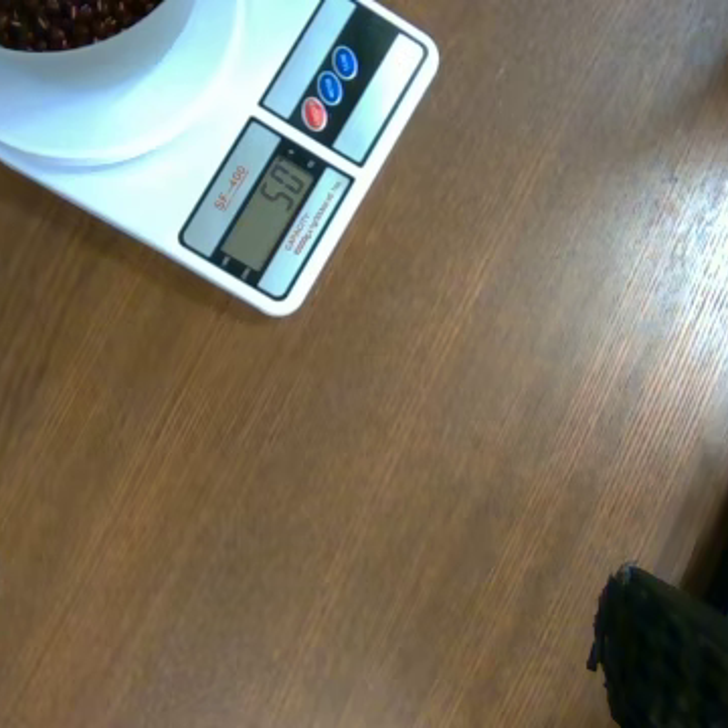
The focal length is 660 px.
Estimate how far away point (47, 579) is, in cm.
30.0
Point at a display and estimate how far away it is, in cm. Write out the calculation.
Position in the image: (276, 201)
Opposite edges: (240, 260), (296, 166)
Span in the image = sqrt((296 - 240)**2 + (260 - 166)**2) = 109 px
True span ~ 5.1 cm
Distance = focal length * true span / span in the image = 660 * 5.1 / 109 = 30.9 cm
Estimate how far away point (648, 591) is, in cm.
8.7
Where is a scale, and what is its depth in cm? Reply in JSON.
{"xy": [213, 140], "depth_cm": 29.7}
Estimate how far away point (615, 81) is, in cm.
32.4
